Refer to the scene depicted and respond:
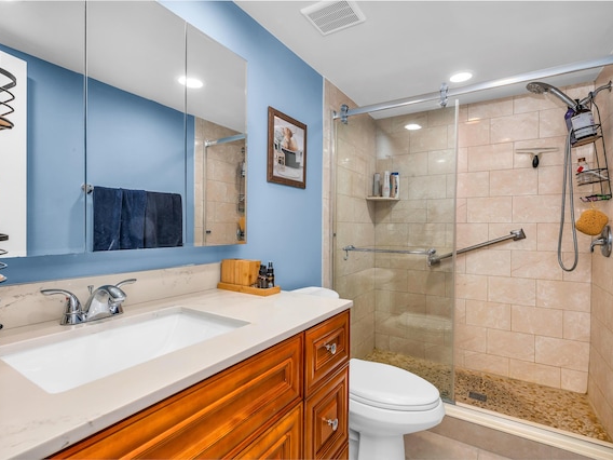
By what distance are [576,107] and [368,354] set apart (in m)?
2.19

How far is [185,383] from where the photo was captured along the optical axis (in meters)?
0.65

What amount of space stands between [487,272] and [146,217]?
262 cm

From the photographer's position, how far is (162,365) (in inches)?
27.5

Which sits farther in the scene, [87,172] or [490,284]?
[490,284]

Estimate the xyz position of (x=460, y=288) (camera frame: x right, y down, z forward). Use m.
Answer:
(1.32, 0.51, 2.87)

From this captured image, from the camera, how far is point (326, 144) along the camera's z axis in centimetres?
234

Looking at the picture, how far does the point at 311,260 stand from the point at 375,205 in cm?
78

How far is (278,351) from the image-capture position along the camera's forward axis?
925mm

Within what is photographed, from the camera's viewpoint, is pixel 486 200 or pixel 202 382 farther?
pixel 486 200

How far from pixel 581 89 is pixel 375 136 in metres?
1.51

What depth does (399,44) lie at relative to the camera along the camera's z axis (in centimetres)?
193

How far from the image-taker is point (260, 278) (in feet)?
4.73

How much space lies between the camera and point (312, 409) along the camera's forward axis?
3.53 ft

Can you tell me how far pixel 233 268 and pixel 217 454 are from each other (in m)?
0.81

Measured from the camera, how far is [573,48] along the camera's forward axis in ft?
6.46

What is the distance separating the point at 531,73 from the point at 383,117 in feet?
3.05

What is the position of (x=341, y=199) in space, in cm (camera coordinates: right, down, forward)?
(26, -23, 247)

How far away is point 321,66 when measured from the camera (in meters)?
2.17

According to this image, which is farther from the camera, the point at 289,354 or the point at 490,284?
the point at 490,284

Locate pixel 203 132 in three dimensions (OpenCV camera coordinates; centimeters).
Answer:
(-43, -41, 138)

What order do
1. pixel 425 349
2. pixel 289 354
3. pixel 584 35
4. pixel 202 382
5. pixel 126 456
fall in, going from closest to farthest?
pixel 126 456 → pixel 202 382 → pixel 289 354 → pixel 584 35 → pixel 425 349

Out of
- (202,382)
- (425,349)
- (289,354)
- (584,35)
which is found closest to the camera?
(202,382)
